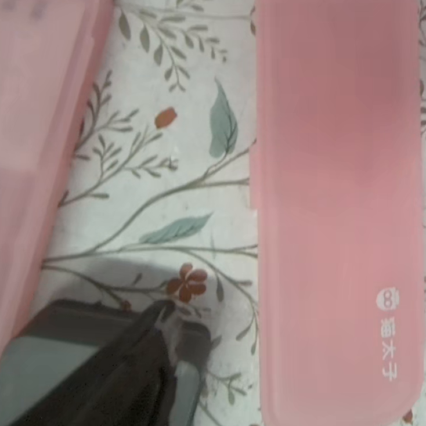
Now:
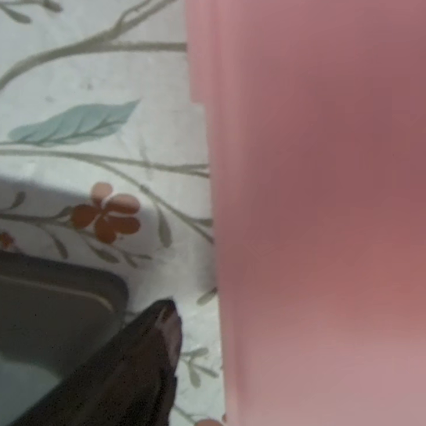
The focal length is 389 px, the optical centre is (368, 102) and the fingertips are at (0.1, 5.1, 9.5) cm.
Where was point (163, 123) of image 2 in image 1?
[224, 225]
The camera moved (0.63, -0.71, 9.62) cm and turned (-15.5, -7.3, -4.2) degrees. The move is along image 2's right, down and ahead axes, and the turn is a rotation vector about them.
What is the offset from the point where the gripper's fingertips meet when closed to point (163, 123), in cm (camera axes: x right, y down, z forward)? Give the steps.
Match in image 1: (224, 225)
Lens distortion: small
Corrected for the turn = (224, 225) rotated by (15.5, 7.3, 4.2) degrees = (279, 105)
Disparity in x = 279 - 163 = 116 px
Pixels from centre = 279 - 368 = -89 px
Depth = (focal length · move right - pixels from centre · move ahead) / disparity = (389 · 0.63 - (-89) · 9.62) / 116 = (245.07 - (-856.18)) / 116 = 1101.25 / 116 = 9.5 cm
Right of the camera = (x - centre x) · depth / focal length = (163 - 368) · 9.5 / 389 = -5.0 cm
Down from the camera = (y - centre y) · depth / focal length = (123 - 102) · 9.5 / 389 = 0.5 cm
From the fingertips = (right, down, depth) - fingertips = (-5.0, 0.5, 9.5) - (0.1, 5.1, 9.5) = (-5.1, -4.6, 0.0) cm
Would the fingertips close on that exact spot? no
